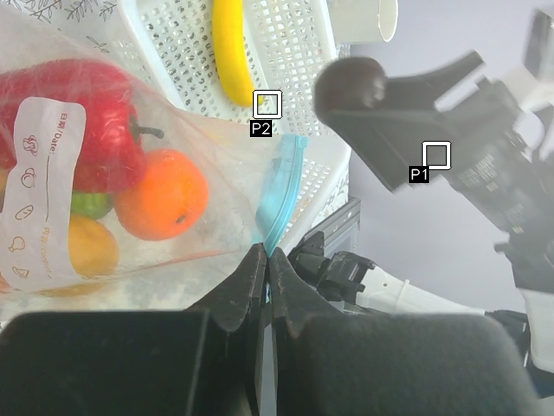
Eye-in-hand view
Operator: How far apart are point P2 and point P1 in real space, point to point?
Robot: Around 32.1 centimetres.
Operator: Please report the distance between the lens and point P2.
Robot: Roughly 52.0 centimetres.
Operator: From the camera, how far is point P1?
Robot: The camera is 25.2 centimetres from point P1.
